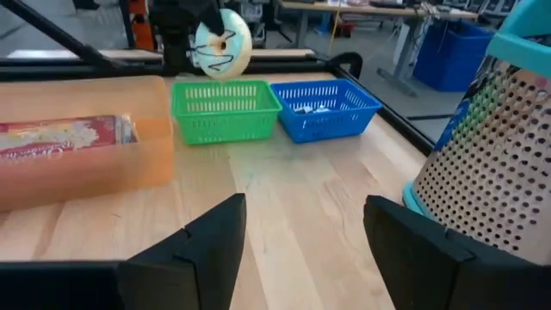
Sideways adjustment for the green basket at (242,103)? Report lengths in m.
Probably 0.071 m to the left.
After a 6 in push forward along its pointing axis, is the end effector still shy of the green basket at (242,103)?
yep
